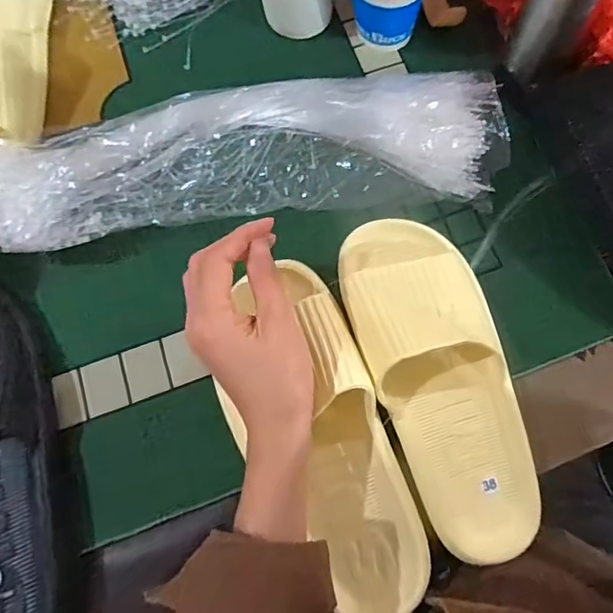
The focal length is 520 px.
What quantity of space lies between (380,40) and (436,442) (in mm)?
347

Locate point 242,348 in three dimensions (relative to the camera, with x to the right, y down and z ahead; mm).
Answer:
(-34, 21, 310)

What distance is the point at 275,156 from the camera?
1.406 ft

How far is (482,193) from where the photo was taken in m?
0.41

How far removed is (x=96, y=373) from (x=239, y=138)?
0.21 meters

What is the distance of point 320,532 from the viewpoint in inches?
14.77

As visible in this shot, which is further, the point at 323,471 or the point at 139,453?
the point at 139,453

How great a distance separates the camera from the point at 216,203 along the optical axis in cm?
43.2

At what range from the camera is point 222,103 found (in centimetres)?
43.6

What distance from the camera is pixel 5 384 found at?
1.319 feet

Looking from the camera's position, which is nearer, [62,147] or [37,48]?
[62,147]

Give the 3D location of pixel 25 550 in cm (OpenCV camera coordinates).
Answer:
(-17.9, 15.6, 39.4)

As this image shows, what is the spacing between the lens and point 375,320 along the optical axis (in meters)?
0.35

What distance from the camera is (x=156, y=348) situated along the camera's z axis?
16.91 inches

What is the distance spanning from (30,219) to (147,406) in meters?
0.16

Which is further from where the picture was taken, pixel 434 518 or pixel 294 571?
pixel 434 518

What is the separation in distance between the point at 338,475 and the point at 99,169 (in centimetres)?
29.5

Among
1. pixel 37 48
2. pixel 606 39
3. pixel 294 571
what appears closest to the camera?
pixel 294 571

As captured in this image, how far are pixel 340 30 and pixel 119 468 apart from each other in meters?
0.41

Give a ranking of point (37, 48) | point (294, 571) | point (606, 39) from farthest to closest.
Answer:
point (37, 48)
point (606, 39)
point (294, 571)

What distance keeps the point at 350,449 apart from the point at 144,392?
16.3 cm

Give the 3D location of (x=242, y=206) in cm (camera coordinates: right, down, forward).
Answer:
(-5.0, -8.4, 43.1)

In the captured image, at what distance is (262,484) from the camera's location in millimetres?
318
